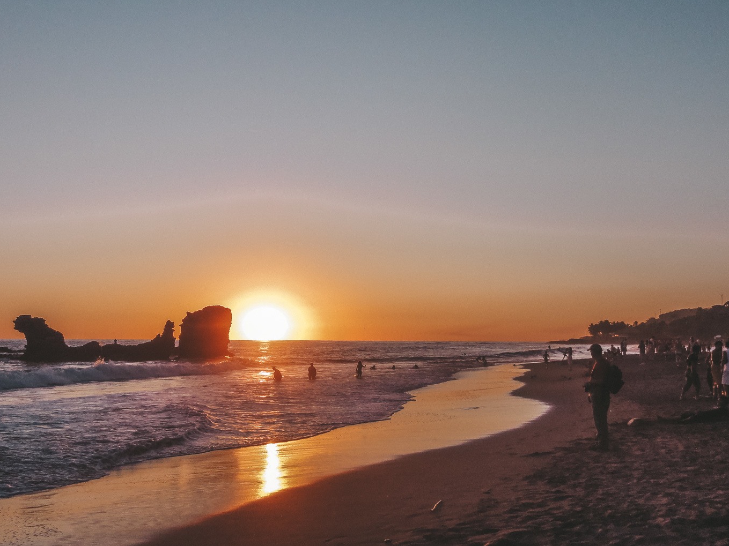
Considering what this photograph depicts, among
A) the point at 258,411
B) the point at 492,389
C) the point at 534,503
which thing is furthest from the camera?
the point at 492,389

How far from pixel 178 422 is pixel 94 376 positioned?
35855 mm

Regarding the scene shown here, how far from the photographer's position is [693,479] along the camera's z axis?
881 centimetres

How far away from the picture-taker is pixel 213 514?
29.9 feet

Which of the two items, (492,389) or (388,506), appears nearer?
(388,506)

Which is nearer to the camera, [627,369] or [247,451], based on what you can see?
[247,451]

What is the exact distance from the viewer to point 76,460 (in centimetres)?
1380

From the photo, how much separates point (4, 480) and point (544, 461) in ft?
37.0

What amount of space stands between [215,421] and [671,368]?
29.3 metres

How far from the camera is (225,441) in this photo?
1725cm

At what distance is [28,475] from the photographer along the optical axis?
40.8ft

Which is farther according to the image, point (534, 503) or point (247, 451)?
point (247, 451)

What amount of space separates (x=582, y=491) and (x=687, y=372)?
13003mm

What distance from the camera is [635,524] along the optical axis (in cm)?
690

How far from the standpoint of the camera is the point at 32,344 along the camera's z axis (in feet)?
253

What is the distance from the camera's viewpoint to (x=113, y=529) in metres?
8.48

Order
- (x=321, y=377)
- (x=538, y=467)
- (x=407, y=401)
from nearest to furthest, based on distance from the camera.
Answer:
1. (x=538, y=467)
2. (x=407, y=401)
3. (x=321, y=377)

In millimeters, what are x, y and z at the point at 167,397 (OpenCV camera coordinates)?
(-10766, 6806, 30746)

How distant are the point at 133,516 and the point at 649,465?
8887mm

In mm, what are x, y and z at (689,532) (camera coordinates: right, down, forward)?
(3706, 2965, 6485)

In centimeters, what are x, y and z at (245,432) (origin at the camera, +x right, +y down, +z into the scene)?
(-401, 540, 1909)

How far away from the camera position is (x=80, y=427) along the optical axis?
18.7 metres

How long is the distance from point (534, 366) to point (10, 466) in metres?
58.4
